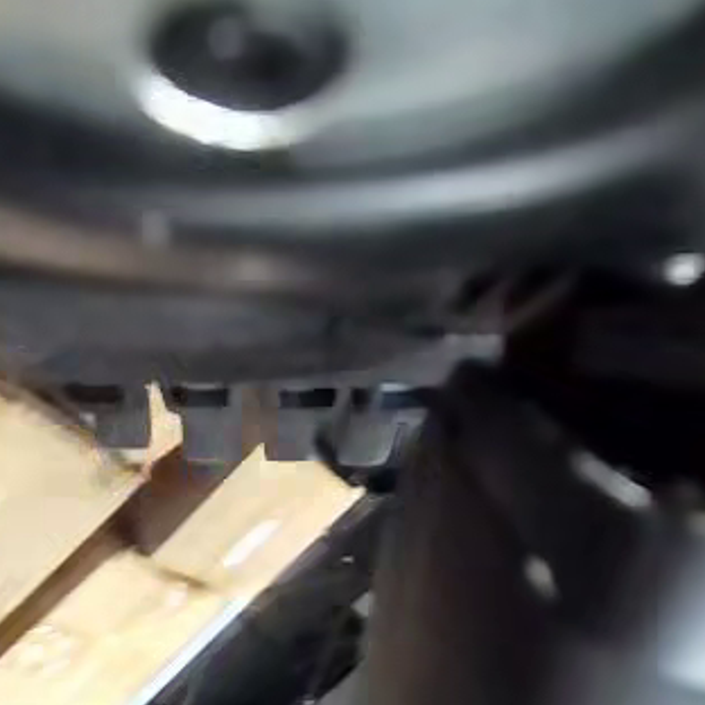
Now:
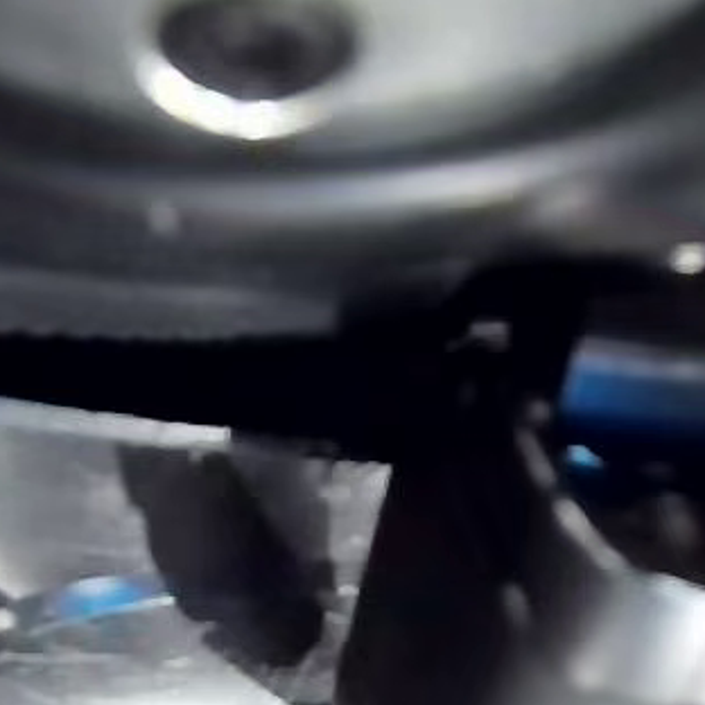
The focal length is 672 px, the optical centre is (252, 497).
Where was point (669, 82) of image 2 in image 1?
on the gripper
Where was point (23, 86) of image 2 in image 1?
on the gripper
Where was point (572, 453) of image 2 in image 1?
moved
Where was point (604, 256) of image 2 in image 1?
on the gripper
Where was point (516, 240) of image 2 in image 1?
on the gripper
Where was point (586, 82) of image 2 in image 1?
on the gripper
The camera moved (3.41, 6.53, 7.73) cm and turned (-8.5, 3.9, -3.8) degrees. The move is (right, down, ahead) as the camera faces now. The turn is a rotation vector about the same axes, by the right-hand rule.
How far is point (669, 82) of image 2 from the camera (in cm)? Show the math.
In image 1: it moves with the camera, so can't triangulate
Depth by eye ≈ 3.7 cm
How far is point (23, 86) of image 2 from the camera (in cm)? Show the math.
In image 1: it moves with the camera, so can't triangulate
Depth by eye ≈ 3.8 cm
